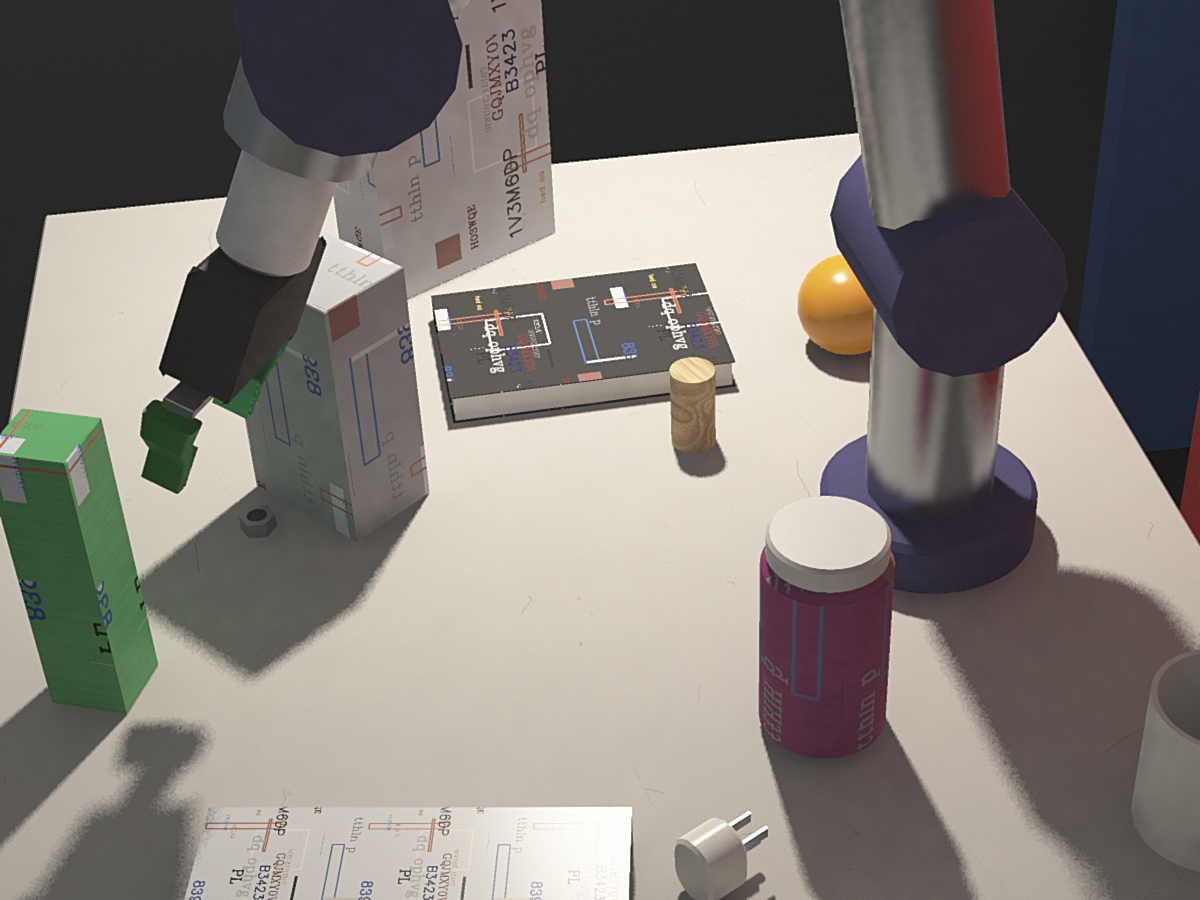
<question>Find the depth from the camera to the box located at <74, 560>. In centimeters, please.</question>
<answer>104.1 centimetres.</answer>
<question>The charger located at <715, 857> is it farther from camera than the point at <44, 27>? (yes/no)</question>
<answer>no</answer>
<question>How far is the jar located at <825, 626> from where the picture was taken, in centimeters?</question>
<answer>It's about 99.3 centimetres away.</answer>
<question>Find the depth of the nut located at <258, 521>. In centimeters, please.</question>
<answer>Roughly 122.3 centimetres from the viewpoint.</answer>
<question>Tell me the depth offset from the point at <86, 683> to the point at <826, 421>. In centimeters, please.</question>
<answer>Something like 20.3 centimetres.</answer>
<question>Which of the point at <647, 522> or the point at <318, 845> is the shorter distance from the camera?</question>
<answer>The point at <318, 845> sits closer.</answer>
